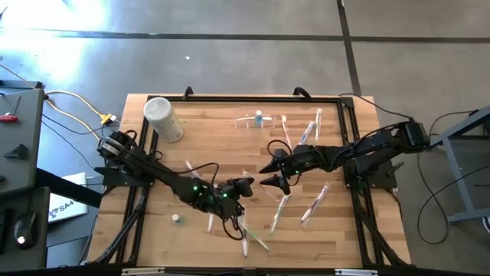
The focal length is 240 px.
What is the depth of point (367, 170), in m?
0.891
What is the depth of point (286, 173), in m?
0.844
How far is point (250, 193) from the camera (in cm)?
72.4
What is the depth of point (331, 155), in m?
0.801
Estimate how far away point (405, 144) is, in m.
0.705
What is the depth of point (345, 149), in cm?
77.4
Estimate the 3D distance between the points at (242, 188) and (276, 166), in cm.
22.5
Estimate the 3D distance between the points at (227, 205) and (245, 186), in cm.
8.0
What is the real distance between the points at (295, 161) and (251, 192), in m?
0.207
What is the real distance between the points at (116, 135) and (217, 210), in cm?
34.9
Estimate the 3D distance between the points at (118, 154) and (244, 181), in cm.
36.6
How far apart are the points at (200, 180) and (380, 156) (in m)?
0.602
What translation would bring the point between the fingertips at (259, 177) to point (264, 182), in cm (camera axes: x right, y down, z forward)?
1.5, 1.5, -2.8
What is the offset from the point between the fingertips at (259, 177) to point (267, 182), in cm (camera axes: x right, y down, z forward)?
2.5, 1.4, -3.2
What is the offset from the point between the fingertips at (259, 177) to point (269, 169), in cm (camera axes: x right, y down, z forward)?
3.8, -2.9, 1.4
